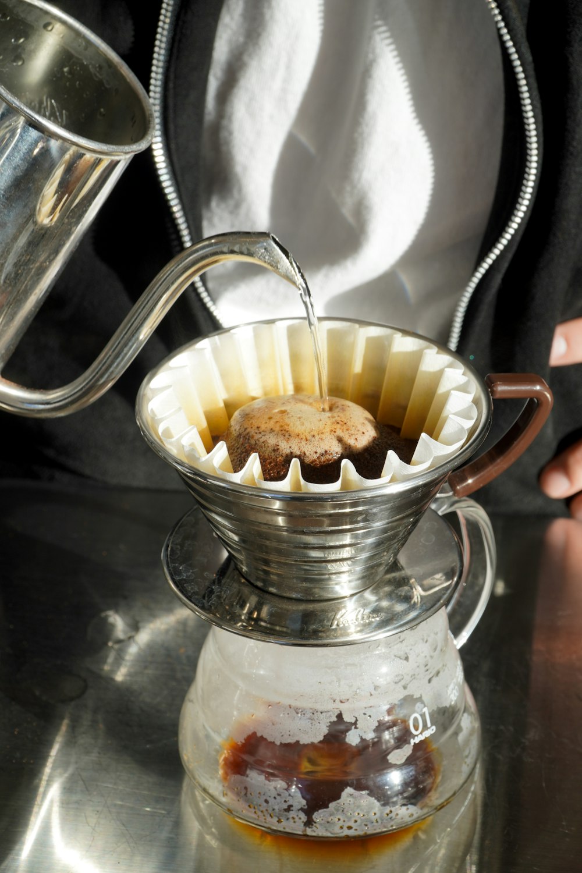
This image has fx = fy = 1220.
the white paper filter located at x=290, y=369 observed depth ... 43.8 centimetres
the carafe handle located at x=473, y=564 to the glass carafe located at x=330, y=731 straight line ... 14.5 centimetres
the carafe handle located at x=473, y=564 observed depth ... 51.8 centimetres
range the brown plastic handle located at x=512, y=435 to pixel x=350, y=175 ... 18.2 centimetres
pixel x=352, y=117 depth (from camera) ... 53.0 centimetres
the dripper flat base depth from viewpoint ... 38.8 centimetres
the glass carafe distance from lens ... 39.5 centimetres
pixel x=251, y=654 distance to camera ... 40.6 centimetres
